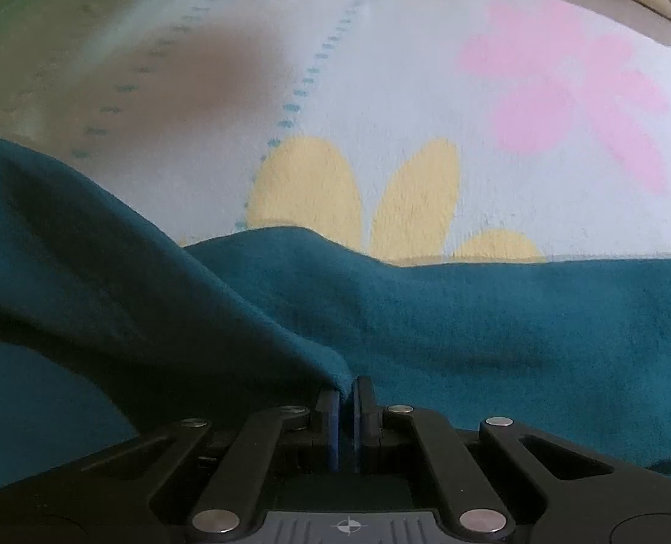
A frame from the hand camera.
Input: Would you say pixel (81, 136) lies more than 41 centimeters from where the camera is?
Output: No
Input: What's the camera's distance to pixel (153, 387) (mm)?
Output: I'd estimate 173 millimeters.
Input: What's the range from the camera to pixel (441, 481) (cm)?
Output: 6.9 centimeters, roughly.
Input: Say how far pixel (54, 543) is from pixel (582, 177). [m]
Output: Somewhere around 0.346 meters.
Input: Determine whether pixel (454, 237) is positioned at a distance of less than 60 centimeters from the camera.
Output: Yes
